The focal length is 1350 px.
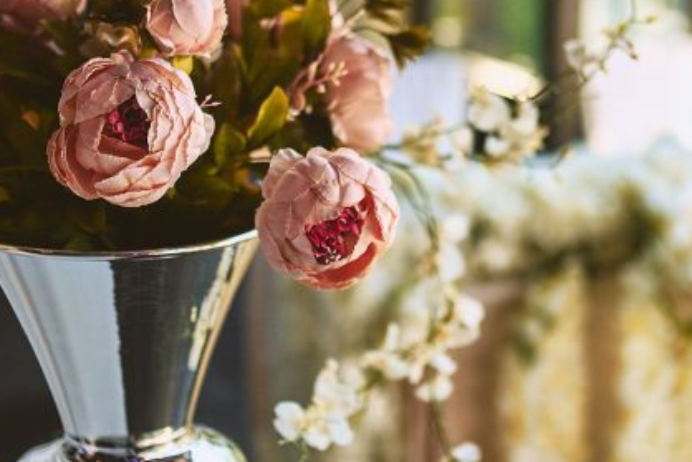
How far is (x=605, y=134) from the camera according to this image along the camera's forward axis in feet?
10.8

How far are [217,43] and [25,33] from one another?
17cm

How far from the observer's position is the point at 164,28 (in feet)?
3.32

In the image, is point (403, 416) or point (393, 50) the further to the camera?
point (403, 416)

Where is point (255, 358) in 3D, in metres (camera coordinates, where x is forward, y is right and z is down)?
(2.55, -0.17, 0.24)

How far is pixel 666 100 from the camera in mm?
3297

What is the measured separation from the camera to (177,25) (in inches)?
39.8

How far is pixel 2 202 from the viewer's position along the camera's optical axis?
3.54ft

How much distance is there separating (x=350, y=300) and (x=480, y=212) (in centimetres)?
26

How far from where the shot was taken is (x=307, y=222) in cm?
99

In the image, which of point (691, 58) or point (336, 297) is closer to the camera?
point (336, 297)

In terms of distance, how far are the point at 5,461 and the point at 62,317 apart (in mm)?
2384

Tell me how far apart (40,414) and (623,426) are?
1847 millimetres

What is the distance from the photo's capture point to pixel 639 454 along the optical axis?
231 cm

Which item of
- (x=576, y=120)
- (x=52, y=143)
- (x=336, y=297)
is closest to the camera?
(x=52, y=143)

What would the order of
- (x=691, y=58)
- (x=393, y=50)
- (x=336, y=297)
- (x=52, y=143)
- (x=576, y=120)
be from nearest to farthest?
(x=52, y=143)
(x=393, y=50)
(x=336, y=297)
(x=691, y=58)
(x=576, y=120)

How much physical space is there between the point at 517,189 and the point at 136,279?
4.15 feet

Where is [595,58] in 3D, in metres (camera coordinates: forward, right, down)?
(1.24, 0.23, -0.16)

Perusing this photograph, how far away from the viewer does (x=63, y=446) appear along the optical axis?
1211mm

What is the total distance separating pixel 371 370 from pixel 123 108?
3.57 feet

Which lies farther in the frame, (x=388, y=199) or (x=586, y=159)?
(x=586, y=159)

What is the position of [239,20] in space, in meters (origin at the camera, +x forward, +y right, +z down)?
(1.20, -0.09, -0.19)

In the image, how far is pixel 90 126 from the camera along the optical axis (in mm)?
960
